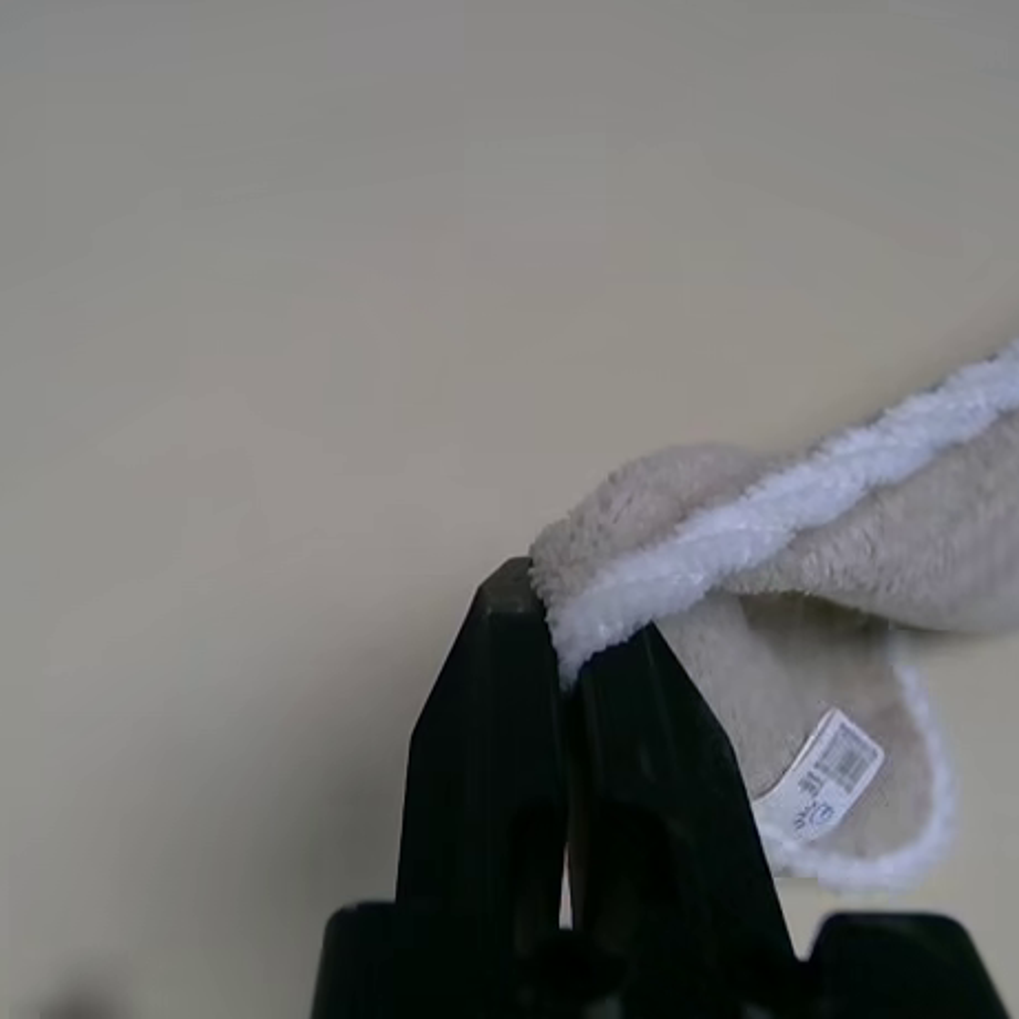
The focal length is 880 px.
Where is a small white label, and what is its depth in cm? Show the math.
Location: (841, 759)
Edges: (783, 830), (862, 731)
Apparent size = sqrt((862 - 783)^2 + (830 - 731)^2) = 127 px
Physical size: about 3.3 cm
Depth = focal length * physical size / apparent size = 880 * 3.3 / 127 = 22.9 cm
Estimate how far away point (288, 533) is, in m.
0.331
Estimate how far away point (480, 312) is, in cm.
39.3
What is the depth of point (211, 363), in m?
0.386
